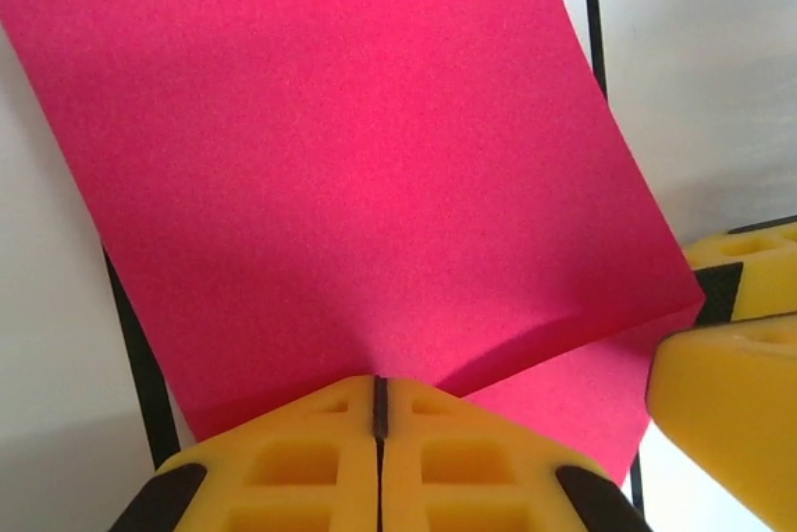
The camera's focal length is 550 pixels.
How do I reposition the tool tip sideways and up or down so it's aimed at the paper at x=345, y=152?
Options: left by 0.006 m and up by 0.040 m | left by 0.006 m and down by 0.040 m
Answer: left by 0.006 m and up by 0.040 m
For this image, determine the depth of the paper.
Options: 0.089 m | 0.182 m | 0.127 m
Answer: 0.089 m
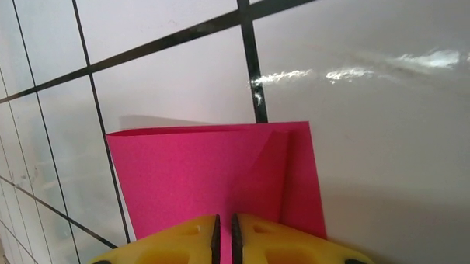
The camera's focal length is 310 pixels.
How do I reposition the tool tip sideways and up or down so it's aimed at the paper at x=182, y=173?
Answer: Left by 0.015 m and up by 0.008 m.
For this image, determine the depth of the paper.
Options: 0.050 m | 0.224 m | 0.106 m | 0.024 m
Answer: 0.106 m
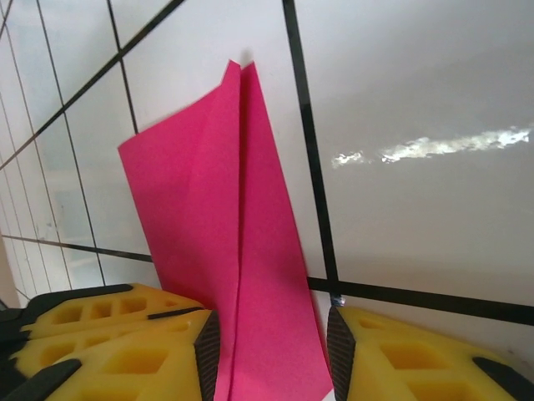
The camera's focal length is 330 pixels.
How do I reposition the tool tip sideways and up or down so it's aimed at the paper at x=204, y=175?
Options: left by 0.025 m and down by 0.028 m | left by 0.025 m and up by 0.028 m | right by 0.025 m and down by 0.028 m | right by 0.025 m and up by 0.028 m
Answer: left by 0.025 m and up by 0.028 m
For this image, determine the depth of the paper.
Options: 0.196 m | 0.120 m
Answer: 0.120 m
